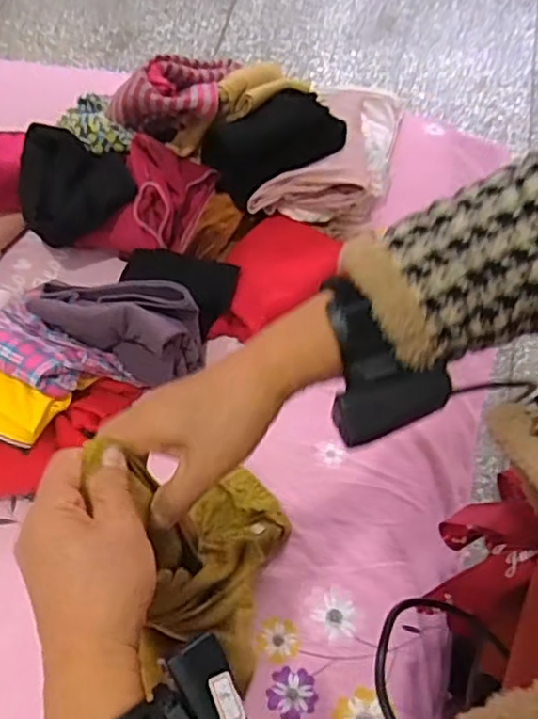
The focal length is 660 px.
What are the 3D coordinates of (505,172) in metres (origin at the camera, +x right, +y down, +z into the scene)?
(0.133, -0.105, 0.375)

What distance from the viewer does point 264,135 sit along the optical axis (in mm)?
957

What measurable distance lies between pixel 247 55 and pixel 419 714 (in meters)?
1.861

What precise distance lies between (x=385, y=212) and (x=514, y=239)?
0.688 m

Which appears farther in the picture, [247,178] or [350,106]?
[350,106]

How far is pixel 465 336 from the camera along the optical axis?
1.231ft

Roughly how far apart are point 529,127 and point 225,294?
3.786 feet

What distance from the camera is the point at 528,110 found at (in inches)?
68.23

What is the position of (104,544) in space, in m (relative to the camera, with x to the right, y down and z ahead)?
(-0.083, 0.093, 0.329)

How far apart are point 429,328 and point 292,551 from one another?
0.528 m

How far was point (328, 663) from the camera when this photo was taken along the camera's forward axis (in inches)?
30.01

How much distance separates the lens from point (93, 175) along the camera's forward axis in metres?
0.955

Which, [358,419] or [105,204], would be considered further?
[105,204]

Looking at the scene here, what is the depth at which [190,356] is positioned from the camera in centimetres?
90.9

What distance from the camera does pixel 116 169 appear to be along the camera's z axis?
38.59 inches

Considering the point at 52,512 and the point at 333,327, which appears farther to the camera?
the point at 333,327

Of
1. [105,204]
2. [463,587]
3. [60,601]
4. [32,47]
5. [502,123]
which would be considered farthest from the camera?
[32,47]

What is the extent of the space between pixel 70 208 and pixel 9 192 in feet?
0.473

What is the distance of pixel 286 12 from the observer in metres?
2.078

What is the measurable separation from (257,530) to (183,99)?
604 millimetres

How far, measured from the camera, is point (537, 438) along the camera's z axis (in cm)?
34.9

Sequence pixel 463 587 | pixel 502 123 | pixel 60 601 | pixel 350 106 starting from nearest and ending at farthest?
1. pixel 60 601
2. pixel 463 587
3. pixel 350 106
4. pixel 502 123

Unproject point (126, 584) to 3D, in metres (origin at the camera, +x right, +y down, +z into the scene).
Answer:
(-0.070, 0.111, 0.320)
